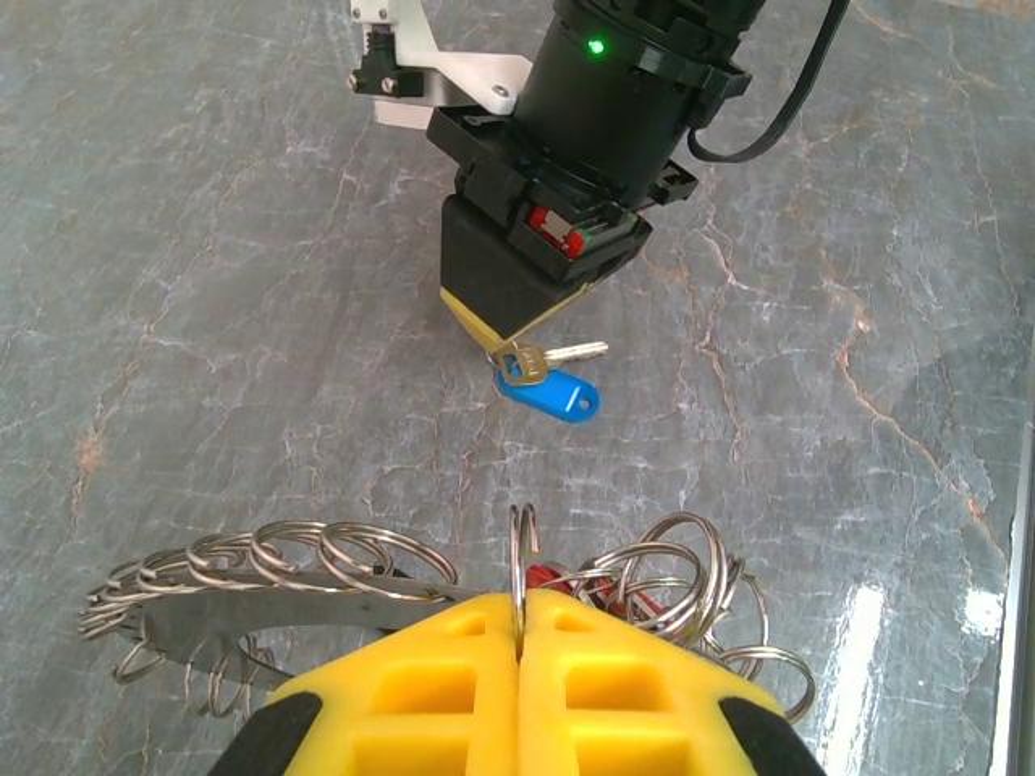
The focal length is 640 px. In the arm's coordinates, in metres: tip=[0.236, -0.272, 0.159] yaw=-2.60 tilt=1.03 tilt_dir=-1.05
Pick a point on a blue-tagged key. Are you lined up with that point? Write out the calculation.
Blue-tagged key: pixel (545, 393)
Going straight down, the gripper lands at: (508, 726)
Error right in the picture ≈ 0.016 m
Error up in the picture ≈ 0.131 m
Picture right, in the arm's axes = (cos(yaw), sin(yaw)) = (cos(-2.60), sin(-2.60)) = (-0.857, -0.516)
Picture up, in the arm's axes = (-sin(yaw), cos(yaw)) = (0.516, -0.857)
Move = error right × picture right + error up × picture up = 0.016 × (-0.857, -0.516) + 0.131 × (0.516, -0.857) = (0.054, -0.121) m
Target = tip + move = (0.236, -0.272) + (0.054, -0.121) = (0.290, -0.393) m
Length of the move = √(0.054² + (-0.121)²) = 0.133 m
Lined up (within 0.02 m)? 0.133 ≥ 0.02, so no
